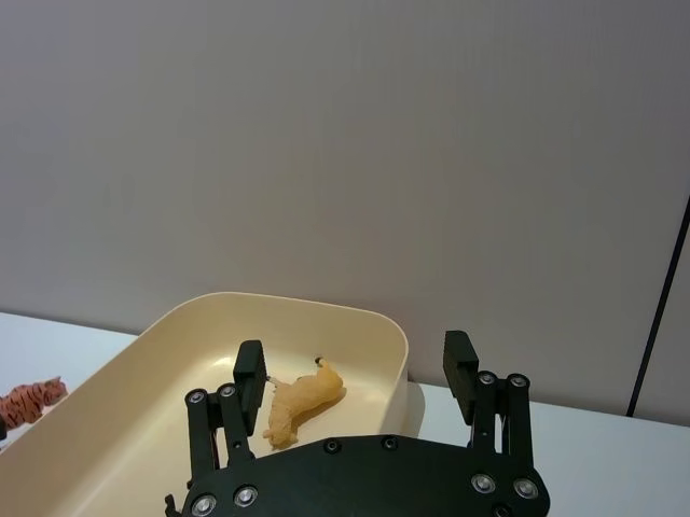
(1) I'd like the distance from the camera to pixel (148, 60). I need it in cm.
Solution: 33.1cm
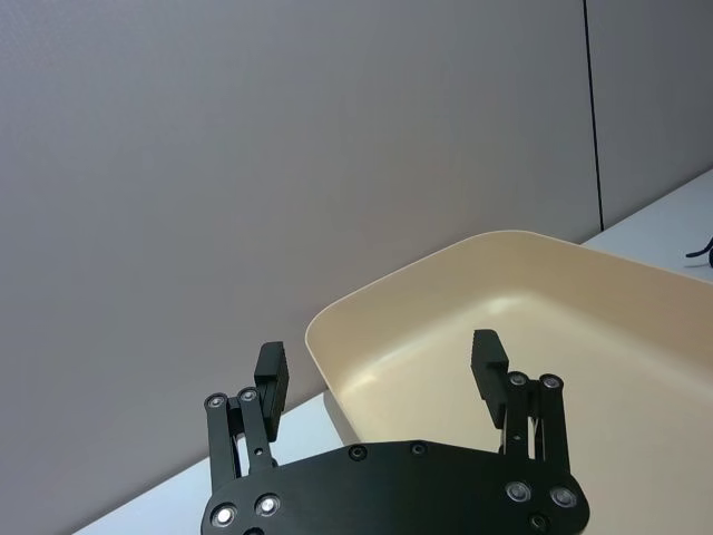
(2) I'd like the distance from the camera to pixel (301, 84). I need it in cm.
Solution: 33.1cm
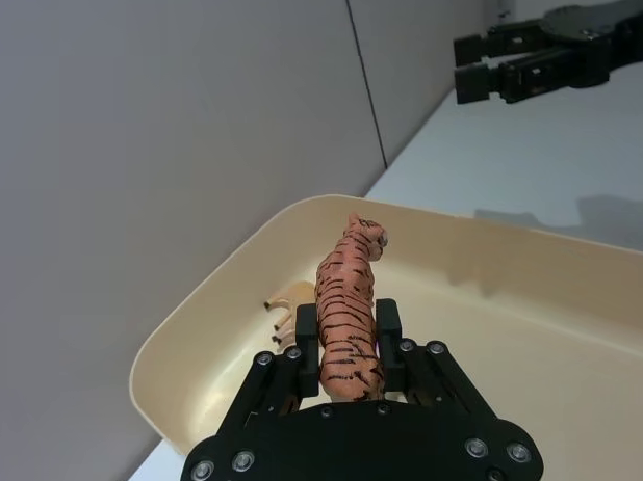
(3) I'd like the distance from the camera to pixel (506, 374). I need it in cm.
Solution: 29.1cm
